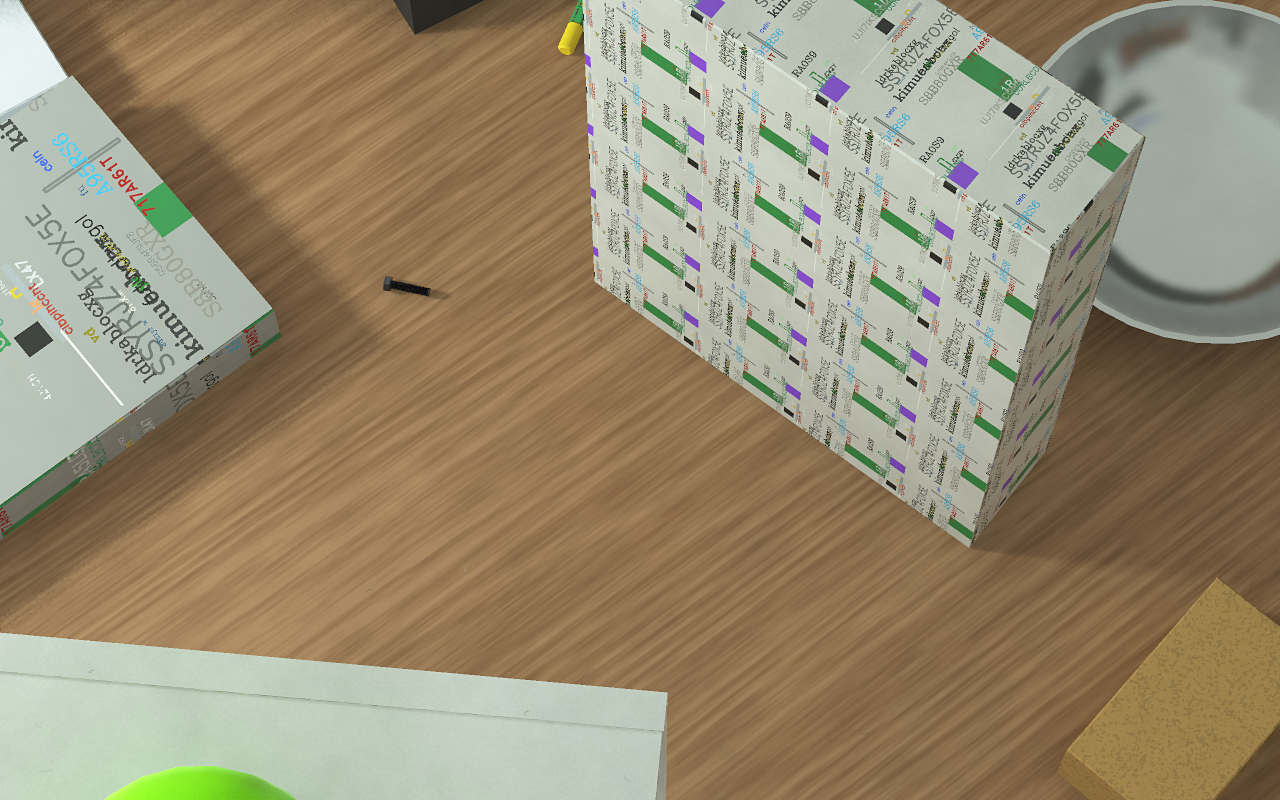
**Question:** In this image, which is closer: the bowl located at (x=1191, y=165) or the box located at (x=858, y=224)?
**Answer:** the box

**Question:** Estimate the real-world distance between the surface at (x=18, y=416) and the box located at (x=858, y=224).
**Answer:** 1.3 feet

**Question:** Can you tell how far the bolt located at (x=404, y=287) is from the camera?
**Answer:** 4.2 feet

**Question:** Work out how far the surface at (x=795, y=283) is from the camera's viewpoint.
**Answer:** 3.8 feet

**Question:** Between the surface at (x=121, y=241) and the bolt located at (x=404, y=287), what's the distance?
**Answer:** 0.4 feet

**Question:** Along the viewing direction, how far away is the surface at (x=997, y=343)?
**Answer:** 3.5 feet

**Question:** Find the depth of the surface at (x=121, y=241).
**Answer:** 4.2 feet

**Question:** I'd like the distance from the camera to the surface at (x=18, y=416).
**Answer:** 4.1 feet

